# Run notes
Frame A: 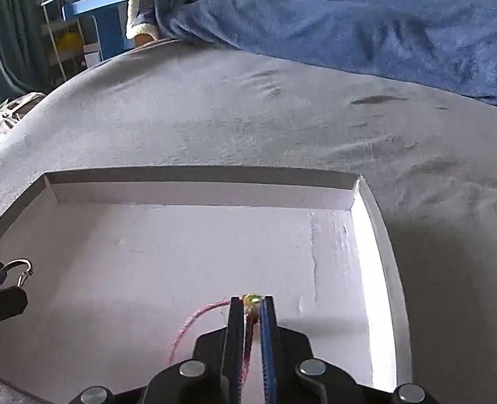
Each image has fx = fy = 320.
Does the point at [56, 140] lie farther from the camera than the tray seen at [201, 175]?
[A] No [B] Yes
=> [B]
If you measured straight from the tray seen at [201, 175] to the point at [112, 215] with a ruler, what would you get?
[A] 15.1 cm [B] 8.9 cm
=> [B]
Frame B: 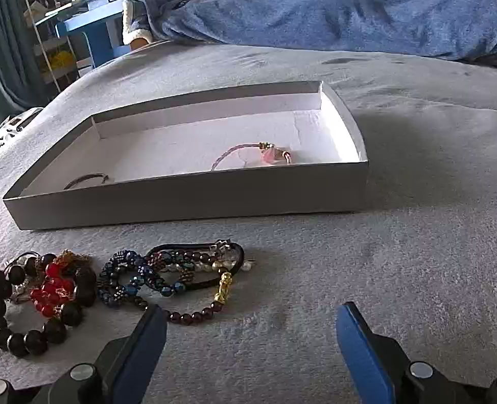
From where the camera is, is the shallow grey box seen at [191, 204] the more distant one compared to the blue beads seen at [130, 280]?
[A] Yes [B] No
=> [A]
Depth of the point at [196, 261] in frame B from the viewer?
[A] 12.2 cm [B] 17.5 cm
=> [B]
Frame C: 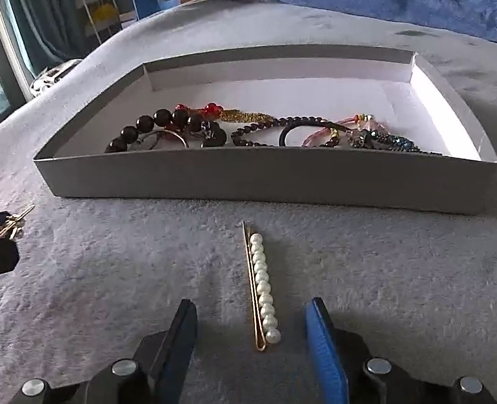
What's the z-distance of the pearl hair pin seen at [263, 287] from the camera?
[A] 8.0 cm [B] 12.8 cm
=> [B]
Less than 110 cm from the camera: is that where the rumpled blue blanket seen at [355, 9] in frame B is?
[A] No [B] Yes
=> [B]
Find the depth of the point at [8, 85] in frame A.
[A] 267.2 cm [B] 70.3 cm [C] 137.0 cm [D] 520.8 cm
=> [C]
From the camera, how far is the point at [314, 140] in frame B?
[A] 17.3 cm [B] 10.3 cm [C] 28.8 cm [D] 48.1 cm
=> [C]
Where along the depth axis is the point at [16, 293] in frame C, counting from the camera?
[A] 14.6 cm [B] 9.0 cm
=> [A]
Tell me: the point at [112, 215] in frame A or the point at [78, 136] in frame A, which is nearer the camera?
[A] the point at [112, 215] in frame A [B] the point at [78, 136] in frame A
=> [A]
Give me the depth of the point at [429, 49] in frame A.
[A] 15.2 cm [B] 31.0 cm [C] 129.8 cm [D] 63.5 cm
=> [D]
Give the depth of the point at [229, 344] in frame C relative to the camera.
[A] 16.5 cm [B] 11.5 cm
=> [B]
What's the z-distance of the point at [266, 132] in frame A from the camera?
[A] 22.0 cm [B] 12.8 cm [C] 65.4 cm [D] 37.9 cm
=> [D]
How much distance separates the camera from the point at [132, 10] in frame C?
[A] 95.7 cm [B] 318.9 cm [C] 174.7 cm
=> [C]
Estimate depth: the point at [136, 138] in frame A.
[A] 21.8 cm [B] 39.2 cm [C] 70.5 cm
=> [B]
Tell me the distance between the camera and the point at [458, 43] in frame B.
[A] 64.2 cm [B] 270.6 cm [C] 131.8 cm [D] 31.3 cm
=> [A]
